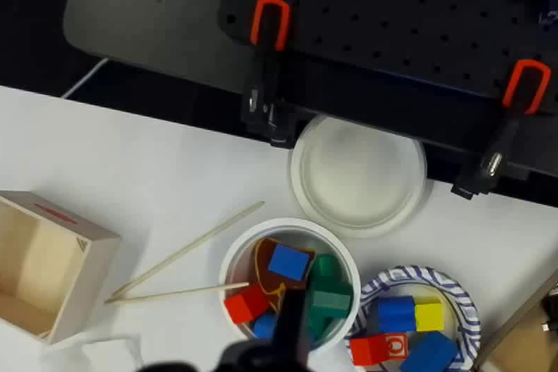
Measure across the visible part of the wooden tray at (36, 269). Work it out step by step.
Real span ~ 14.8 cm
Opposite edges: (7, 323), (62, 209)
Span in the image = sqrt((62 - 7)**2 + (323 - 209)**2) = 127 px
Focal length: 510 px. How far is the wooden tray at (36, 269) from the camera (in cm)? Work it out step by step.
Depth = focal length * real span / span in the image = 510 * 14.8 / 127 = 59.4 cm
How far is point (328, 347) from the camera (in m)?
0.562
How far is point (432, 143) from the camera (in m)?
0.446
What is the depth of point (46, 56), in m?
1.514
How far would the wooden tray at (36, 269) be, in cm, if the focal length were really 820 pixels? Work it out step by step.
Depth = focal length * real span / span in the image = 820 * 14.8 / 127 = 95.6 cm
